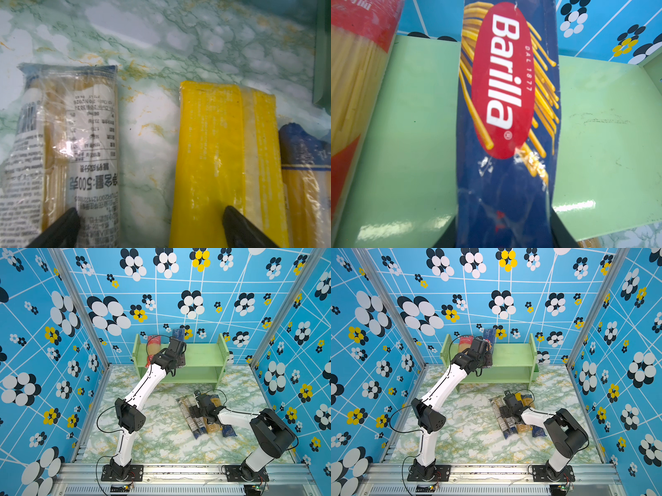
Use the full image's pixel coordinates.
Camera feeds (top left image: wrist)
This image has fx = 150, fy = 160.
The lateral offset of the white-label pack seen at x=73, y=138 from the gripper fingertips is 5.0 cm left.
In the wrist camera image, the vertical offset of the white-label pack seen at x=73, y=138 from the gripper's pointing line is 3.8 cm up.
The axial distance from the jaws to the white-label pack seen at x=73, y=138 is 2.4 cm.
